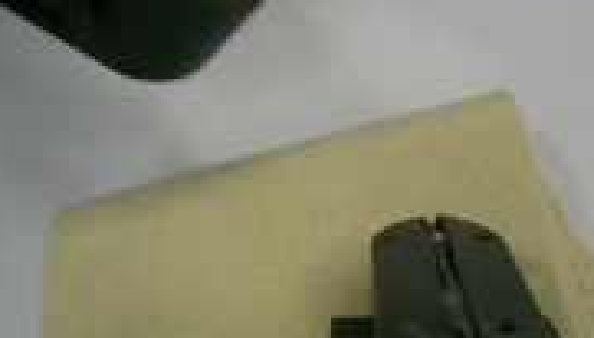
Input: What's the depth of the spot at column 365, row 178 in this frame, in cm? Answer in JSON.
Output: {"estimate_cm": 11.6}
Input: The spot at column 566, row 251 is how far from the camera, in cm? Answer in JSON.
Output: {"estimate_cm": 10.6}
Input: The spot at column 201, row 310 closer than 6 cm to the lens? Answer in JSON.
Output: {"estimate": false}
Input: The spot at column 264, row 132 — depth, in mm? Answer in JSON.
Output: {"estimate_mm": 144}
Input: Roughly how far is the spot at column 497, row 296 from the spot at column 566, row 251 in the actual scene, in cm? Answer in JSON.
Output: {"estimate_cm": 3.6}
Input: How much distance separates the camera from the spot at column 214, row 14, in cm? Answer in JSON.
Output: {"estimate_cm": 9.4}
